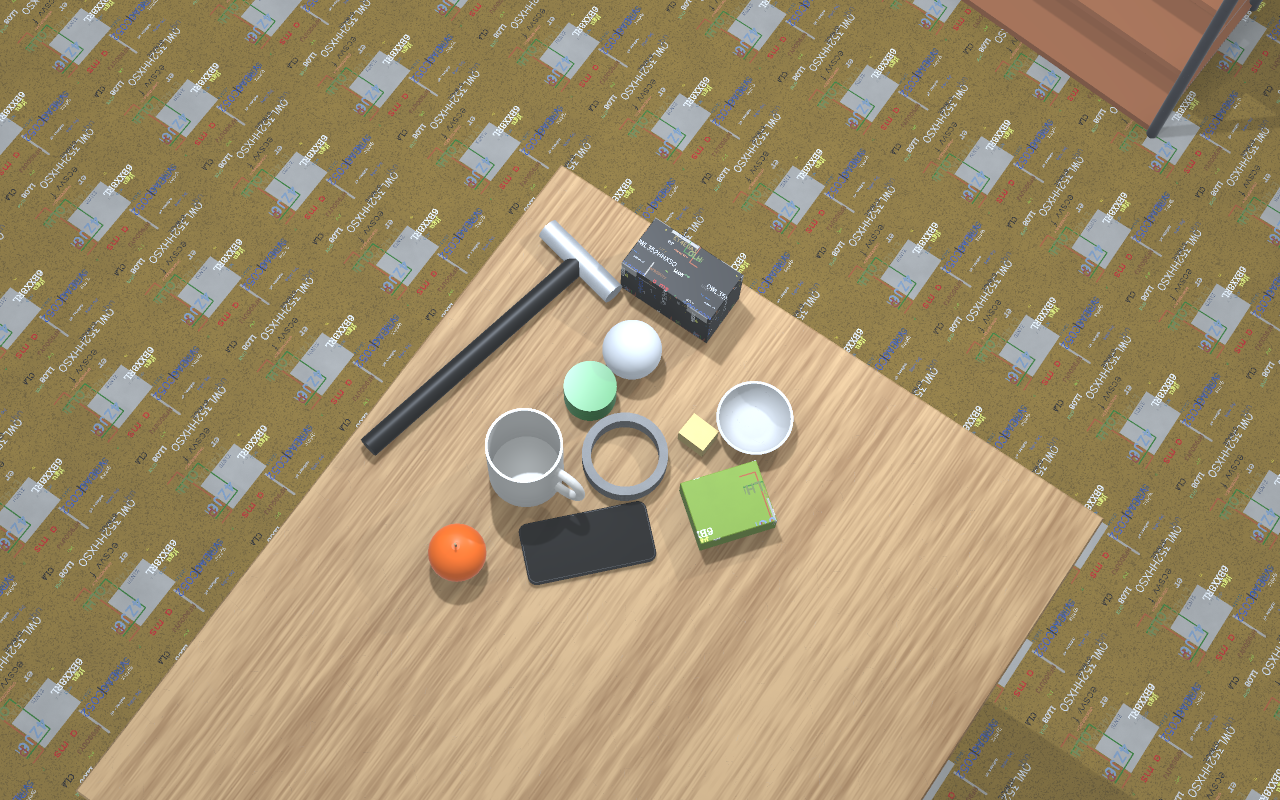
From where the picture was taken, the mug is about 2.37m away.
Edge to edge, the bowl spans 0.08m.
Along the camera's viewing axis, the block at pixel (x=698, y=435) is 2.36m out.
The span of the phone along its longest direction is 0.14m.
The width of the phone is 0.07m.
